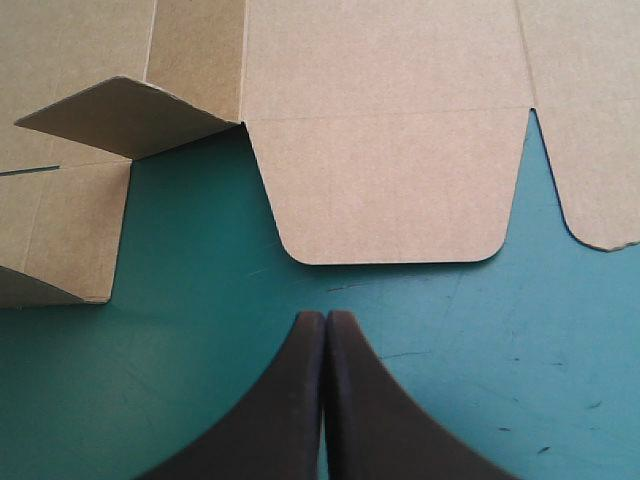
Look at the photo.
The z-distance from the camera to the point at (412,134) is 0.316 m.
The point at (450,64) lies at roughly 0.329 m from the camera.
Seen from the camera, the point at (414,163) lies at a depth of 0.308 m.
